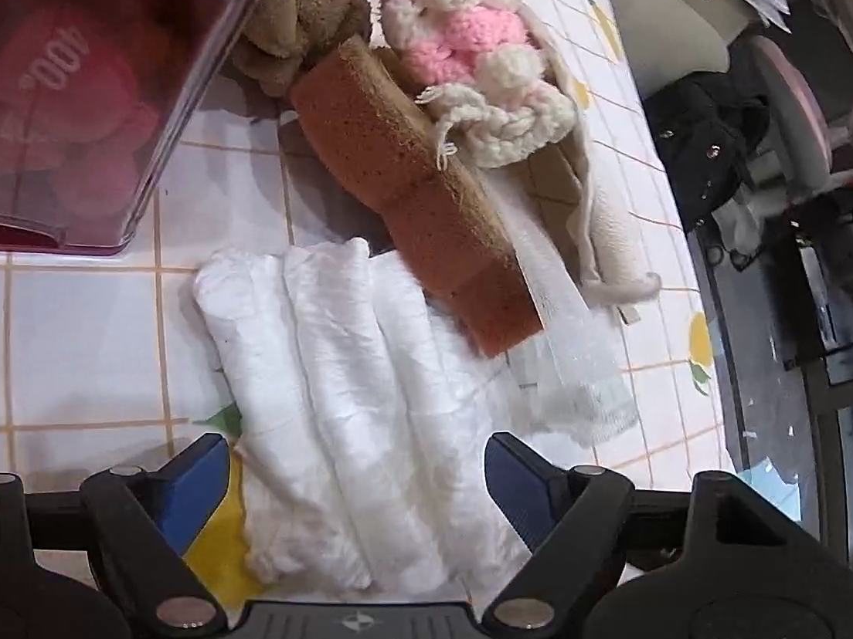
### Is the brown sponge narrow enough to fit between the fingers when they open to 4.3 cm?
yes

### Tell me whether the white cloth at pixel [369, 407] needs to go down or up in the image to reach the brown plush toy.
up

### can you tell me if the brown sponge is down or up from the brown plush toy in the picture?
down

